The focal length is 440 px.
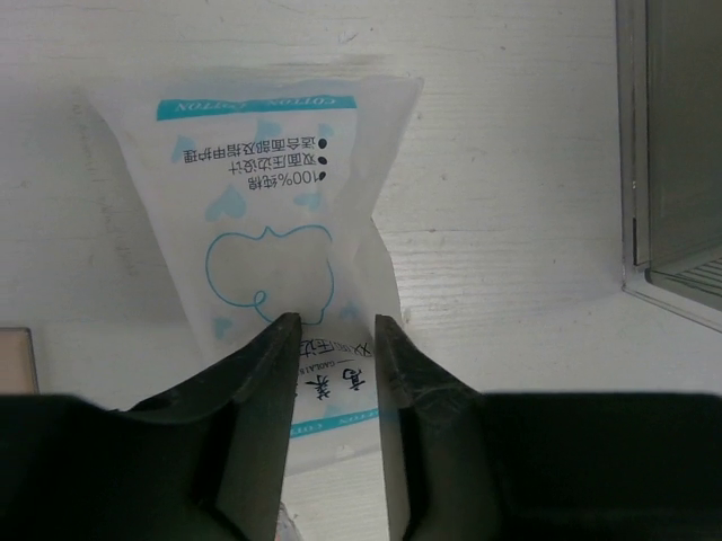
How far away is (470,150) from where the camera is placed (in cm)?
18.7

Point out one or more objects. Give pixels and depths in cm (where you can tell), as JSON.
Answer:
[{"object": "sachet", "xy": [272, 203], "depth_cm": 14.1}, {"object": "clear acrylic drawer box", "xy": [671, 148]}]

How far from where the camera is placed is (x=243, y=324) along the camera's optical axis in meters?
0.149

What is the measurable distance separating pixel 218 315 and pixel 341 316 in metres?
0.041

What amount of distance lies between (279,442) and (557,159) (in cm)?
16.9

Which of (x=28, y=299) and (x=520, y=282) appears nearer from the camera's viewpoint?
(x=28, y=299)

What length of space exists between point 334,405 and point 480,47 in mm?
150

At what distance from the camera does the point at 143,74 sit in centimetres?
15.5

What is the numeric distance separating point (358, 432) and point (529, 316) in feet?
0.340

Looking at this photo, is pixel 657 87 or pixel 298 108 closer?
pixel 298 108

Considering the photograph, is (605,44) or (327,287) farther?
(605,44)

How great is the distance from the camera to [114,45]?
0.151 metres

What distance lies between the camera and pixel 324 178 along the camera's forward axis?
14.3cm

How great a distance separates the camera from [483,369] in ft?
0.724

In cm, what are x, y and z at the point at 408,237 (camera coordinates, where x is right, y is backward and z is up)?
(2.4, -19.2, 1.6)

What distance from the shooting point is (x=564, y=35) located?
7.09 inches

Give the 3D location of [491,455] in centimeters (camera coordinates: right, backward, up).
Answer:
(1.0, -3.1, -1.3)

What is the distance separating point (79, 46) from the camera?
0.149 metres
